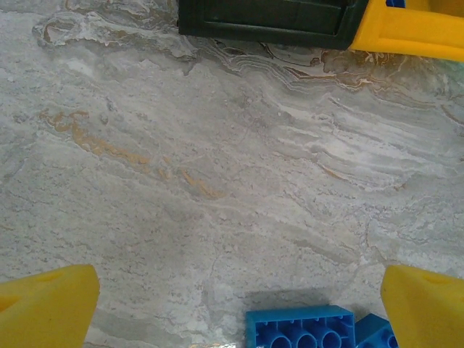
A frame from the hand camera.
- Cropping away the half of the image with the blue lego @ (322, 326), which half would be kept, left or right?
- left
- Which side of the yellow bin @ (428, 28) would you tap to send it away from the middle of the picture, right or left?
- left
